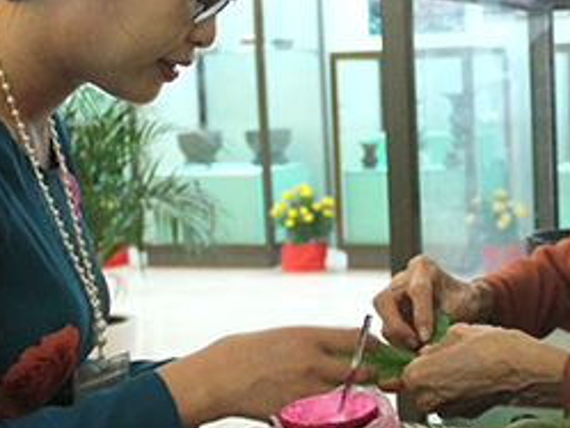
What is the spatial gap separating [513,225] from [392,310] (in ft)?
3.99

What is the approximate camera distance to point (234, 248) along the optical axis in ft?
31.1

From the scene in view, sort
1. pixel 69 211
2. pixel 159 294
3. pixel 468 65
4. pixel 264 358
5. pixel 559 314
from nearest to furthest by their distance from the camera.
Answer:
1. pixel 264 358
2. pixel 69 211
3. pixel 559 314
4. pixel 468 65
5. pixel 159 294

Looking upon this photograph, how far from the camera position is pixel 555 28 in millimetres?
3065

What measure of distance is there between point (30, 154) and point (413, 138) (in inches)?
44.2

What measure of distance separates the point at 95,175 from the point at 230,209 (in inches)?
181

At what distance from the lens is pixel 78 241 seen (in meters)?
1.72

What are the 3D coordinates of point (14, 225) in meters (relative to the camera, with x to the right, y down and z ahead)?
(-0.33, 0.01, 1.50)

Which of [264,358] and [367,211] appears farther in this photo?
[367,211]

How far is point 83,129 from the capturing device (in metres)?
4.89

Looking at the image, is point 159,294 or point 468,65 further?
point 159,294

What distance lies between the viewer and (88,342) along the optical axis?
1.66 m

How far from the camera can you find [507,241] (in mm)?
3028

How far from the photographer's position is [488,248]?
3.00 meters

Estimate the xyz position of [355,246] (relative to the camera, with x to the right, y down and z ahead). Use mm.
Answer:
(543, 244, 9034)

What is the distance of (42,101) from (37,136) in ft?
0.19

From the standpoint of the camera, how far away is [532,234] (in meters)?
2.76

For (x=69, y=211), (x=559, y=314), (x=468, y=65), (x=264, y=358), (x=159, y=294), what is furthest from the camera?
(x=159, y=294)

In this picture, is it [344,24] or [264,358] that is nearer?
[264,358]

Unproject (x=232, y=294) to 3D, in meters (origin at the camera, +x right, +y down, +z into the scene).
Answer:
(-0.35, 0.54, 8.08)

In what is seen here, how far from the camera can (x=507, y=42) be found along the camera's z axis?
3.03 m

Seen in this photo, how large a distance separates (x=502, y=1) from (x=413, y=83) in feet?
1.44

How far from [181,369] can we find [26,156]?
0.39 metres
